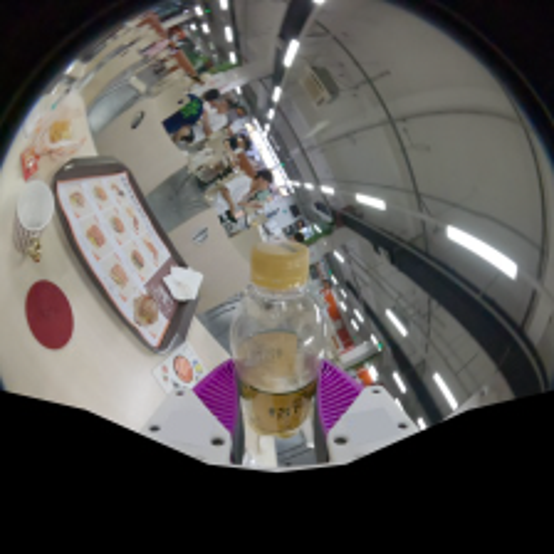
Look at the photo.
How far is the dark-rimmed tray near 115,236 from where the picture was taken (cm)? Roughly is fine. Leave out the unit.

30

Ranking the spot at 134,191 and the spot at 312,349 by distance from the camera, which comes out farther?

spot at 134,191

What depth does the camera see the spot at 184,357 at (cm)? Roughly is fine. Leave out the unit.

38

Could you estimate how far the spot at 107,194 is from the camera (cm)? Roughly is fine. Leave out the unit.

30

